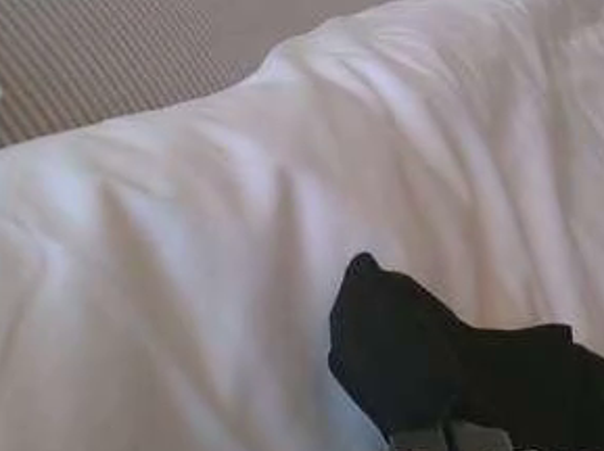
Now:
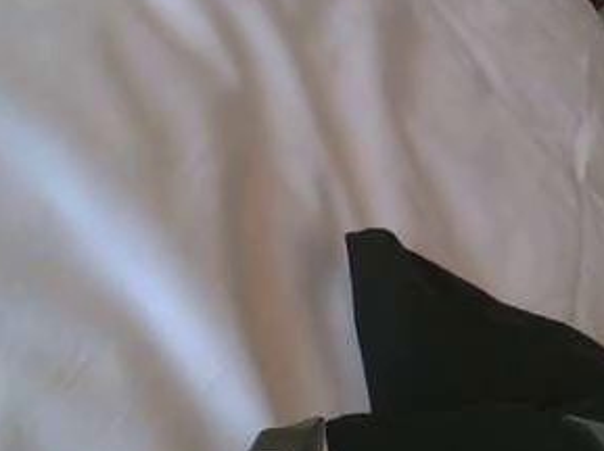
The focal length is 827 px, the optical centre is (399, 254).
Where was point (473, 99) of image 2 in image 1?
out of view
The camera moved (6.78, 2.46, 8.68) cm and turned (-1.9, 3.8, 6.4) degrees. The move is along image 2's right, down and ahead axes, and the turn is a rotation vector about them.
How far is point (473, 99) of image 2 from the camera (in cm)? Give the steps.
Match in image 1: out of view, so can't triangulate
Estimated depth ≈ 56.5 cm
